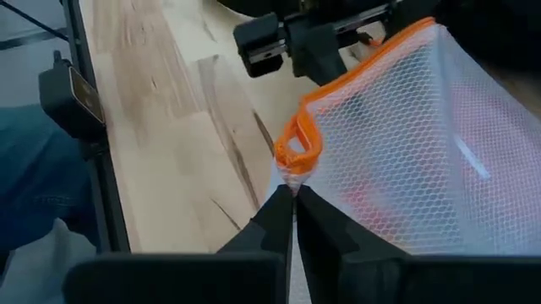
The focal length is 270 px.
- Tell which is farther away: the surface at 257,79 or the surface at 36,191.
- The surface at 36,191.
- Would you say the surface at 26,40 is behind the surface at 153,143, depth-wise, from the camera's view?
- Yes.
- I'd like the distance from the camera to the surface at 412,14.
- 18.6 cm.
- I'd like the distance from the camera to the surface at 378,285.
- 4.3 cm.
